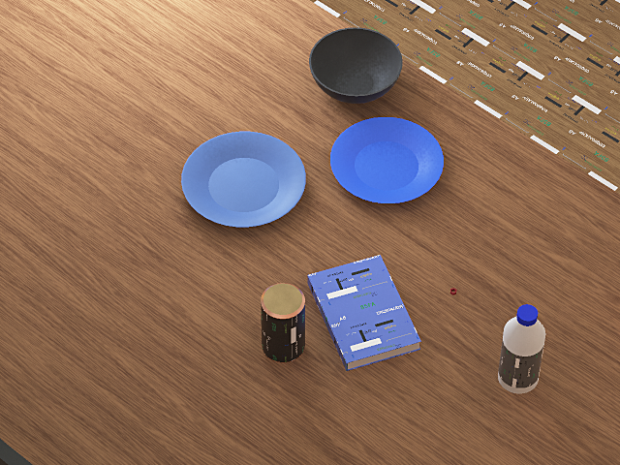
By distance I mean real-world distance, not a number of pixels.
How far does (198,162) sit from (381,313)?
0.425 metres

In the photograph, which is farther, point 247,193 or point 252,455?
point 247,193

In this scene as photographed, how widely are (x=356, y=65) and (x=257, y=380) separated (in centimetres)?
66.3

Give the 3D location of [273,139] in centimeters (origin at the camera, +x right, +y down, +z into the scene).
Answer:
(-6.0, -15.2, 338.4)

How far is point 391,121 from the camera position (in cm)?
341.3

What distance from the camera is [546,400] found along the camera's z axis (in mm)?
3092

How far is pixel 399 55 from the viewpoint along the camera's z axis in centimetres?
345.2

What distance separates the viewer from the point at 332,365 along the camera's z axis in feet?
10.267

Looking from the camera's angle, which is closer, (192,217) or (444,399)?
(444,399)

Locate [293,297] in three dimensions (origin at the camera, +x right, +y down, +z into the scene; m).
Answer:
(-0.025, 0.097, 3.057)

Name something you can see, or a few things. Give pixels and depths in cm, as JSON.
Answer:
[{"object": "bowl", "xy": [356, 64], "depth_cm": 350.8}, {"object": "can", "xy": [283, 323], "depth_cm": 304.7}]

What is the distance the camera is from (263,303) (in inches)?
120.15

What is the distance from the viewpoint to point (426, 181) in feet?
10.949

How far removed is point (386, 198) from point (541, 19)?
1.383m

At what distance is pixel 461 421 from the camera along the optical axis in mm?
3068

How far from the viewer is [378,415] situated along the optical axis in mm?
3074

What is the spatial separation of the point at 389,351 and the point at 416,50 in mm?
1508

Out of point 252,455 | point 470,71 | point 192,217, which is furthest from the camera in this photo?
point 470,71
